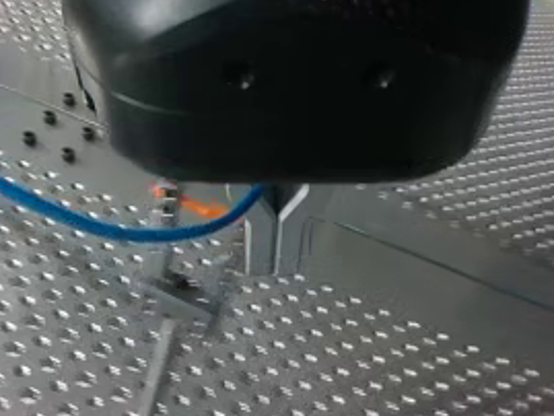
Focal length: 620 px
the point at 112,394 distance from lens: 0.318m
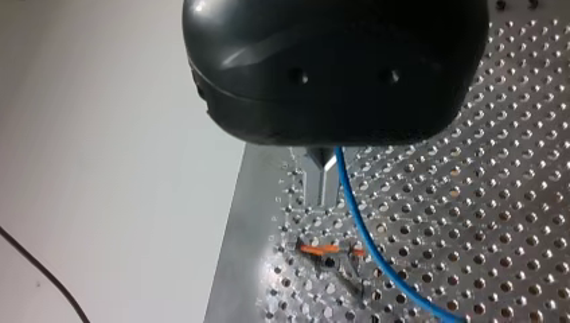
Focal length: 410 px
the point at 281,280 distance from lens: 0.374m
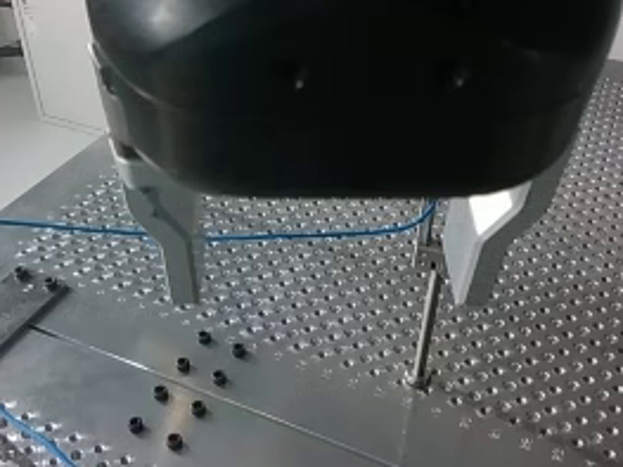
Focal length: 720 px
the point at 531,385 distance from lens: 0.521m
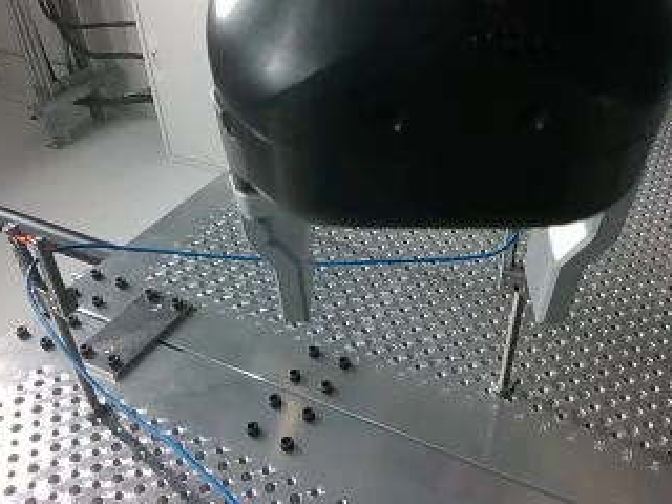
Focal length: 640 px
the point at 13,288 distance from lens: 1.788m
